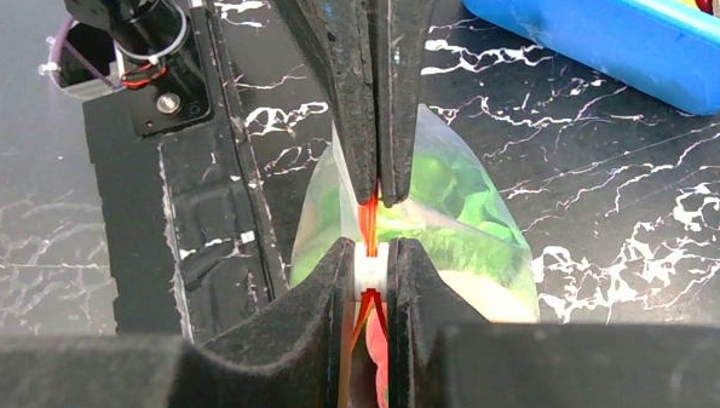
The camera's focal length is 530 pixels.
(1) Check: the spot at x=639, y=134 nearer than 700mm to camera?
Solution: yes
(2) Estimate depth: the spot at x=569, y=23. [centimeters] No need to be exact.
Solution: roughly 40cm
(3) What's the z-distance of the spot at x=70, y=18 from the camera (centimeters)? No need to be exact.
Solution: roughly 52cm
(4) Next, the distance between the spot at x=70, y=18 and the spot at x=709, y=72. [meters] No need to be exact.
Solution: roughly 0.56m
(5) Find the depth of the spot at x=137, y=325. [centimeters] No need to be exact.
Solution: roughly 42cm
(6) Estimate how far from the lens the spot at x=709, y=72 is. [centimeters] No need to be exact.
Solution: roughly 35cm
